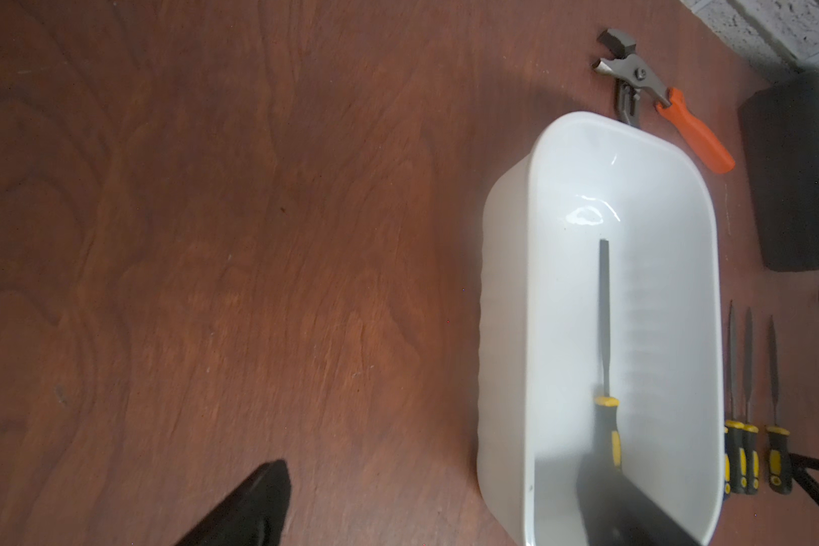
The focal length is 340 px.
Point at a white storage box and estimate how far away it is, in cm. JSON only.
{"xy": [602, 180], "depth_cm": 26.2}
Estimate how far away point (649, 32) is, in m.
0.345
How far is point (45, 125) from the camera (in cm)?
14.8
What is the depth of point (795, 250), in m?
0.388
